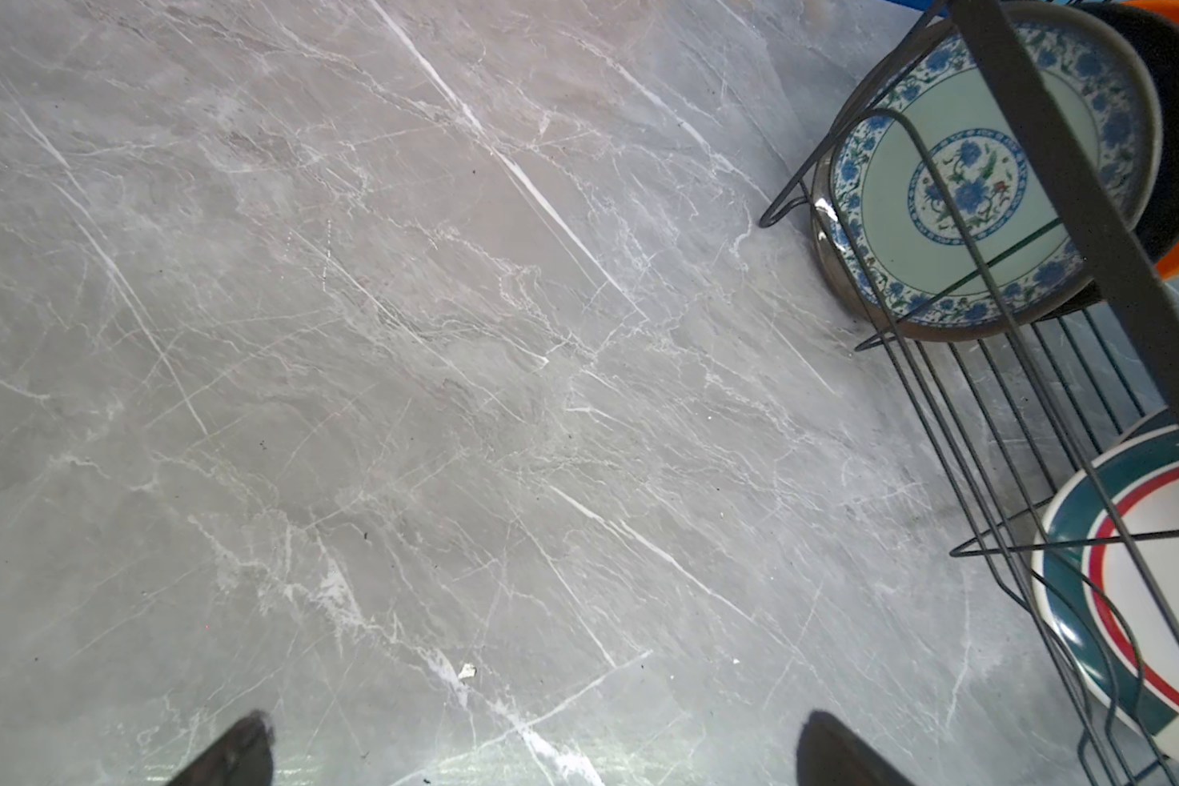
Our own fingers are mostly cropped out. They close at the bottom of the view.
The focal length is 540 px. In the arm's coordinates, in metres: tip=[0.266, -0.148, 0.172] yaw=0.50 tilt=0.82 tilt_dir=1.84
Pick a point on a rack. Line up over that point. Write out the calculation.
Rack: at (1086, 202)
Going straight down, the gripper lands at: (445, 680)
Gap right in the image ≈ 0.208 m
Gap up in the image ≈ 0.154 m
Image right, in the arm's axes = (cos(yaw), sin(yaw)) = (cos(0.50), sin(0.50)) = (0.878, 0.479)
Image up, in the arm's axes = (-sin(yaw), cos(yaw)) = (-0.479, 0.878)
Move = gap right · image right + gap up · image up = 0.208 · (0.878, 0.479) + 0.154 · (-0.479, 0.878) = (0.109, 0.235) m
Target = tip + move = (0.266, -0.148) + (0.109, 0.235) = (0.375, 0.087) m
Length of the move = √(0.109² + 0.235²) = 0.259 m
Lined up before moving (within 0.02 m)? 0.259 ≥ 0.02, so no
